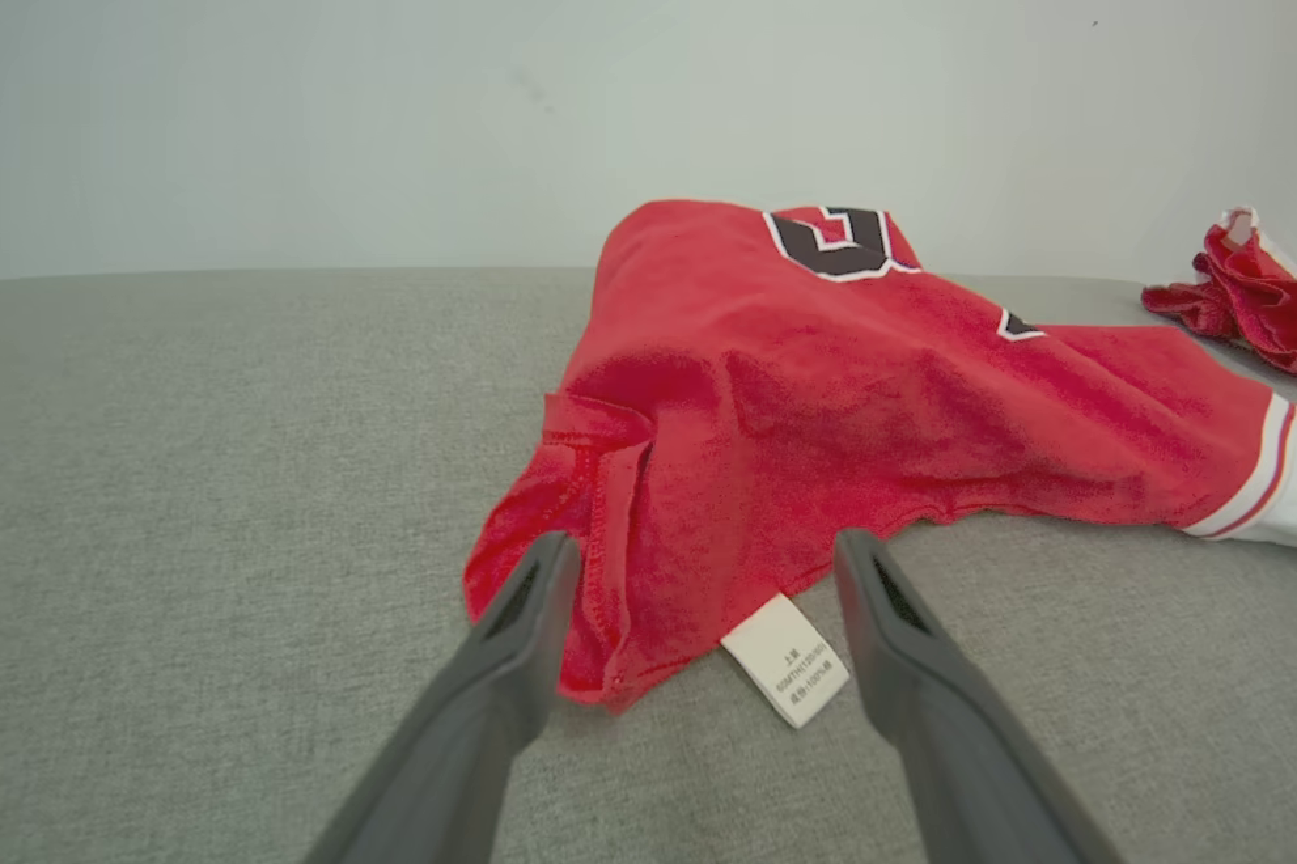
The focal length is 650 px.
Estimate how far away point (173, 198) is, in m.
0.467
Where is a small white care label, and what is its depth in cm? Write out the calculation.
Pixel: (788, 661)
Edges: (751, 615), (825, 704)
Apparent span = sqrt((825 - 751)^2 + (704 - 615)^2) = 116 px
Actual span ≈ 3.0 cm
Depth = focal length * actual span / apparent span = 650 * 3.0 / 116 = 16.8 cm
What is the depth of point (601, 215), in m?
0.572
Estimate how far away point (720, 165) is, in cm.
58.2
